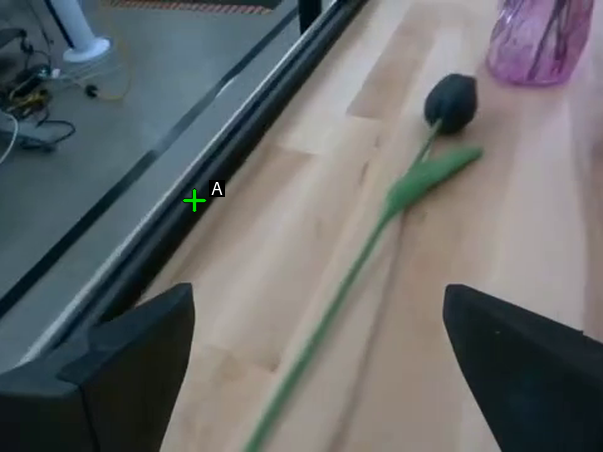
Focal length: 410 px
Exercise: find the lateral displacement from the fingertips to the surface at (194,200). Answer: 7.3 centimetres left.
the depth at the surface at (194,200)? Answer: 27.7 centimetres.
